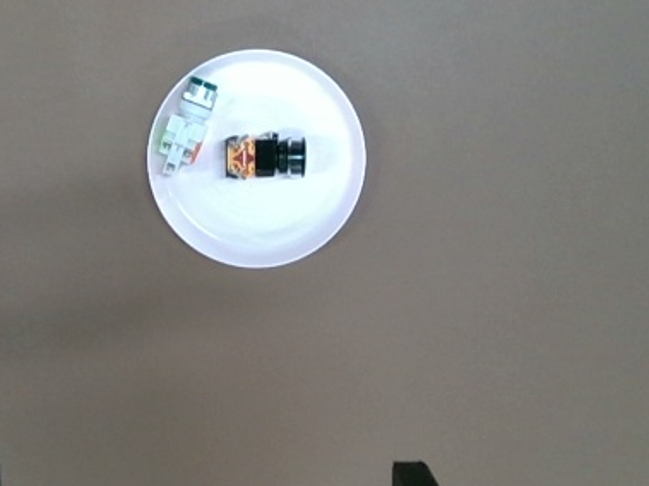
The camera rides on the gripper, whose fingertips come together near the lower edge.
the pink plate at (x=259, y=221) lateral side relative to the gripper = right
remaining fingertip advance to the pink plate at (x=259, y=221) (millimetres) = 426
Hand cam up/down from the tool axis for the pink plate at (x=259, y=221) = up
